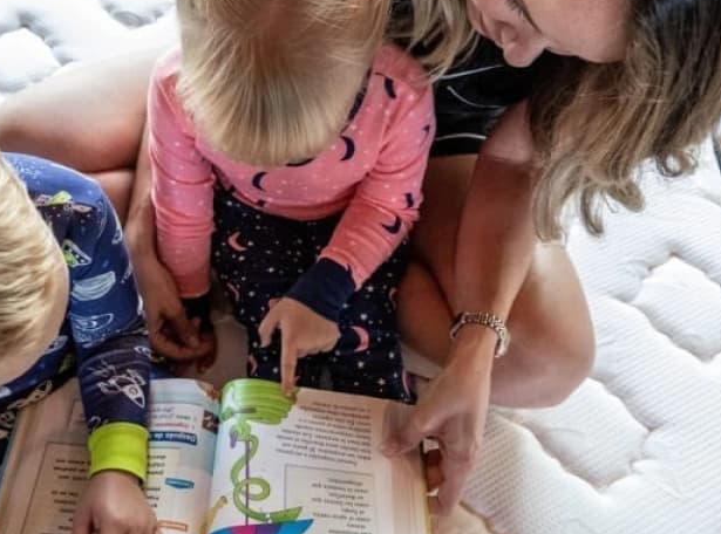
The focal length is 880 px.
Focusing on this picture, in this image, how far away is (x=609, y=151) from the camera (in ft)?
2.13

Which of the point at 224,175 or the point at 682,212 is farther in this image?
the point at 682,212

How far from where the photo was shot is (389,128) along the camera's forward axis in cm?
72

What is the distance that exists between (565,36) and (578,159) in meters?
0.14

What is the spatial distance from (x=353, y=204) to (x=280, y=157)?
15cm

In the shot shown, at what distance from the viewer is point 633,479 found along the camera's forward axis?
850mm

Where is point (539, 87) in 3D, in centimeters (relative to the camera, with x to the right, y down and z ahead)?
(14, -15, 73)

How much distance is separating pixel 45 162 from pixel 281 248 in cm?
23

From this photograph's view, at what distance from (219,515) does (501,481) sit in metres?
0.28

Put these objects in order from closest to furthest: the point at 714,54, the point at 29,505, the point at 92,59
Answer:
the point at 714,54
the point at 29,505
the point at 92,59

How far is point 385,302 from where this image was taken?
2.64 ft

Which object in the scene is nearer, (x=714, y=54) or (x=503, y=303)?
(x=714, y=54)

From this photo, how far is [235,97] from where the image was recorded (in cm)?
57

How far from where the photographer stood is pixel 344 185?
76 cm

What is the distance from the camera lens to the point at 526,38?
594 millimetres

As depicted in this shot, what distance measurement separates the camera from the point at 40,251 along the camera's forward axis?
51 cm

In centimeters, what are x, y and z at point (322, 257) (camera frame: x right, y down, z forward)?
(-3, -1, 74)

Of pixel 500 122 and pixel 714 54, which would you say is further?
pixel 500 122

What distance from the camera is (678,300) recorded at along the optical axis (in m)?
0.96

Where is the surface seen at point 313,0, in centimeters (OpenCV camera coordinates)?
(-3, -17, 56)

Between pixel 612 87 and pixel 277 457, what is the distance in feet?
1.21

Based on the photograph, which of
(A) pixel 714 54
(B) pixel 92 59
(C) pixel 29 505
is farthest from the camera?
(B) pixel 92 59

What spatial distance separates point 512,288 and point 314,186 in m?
0.18
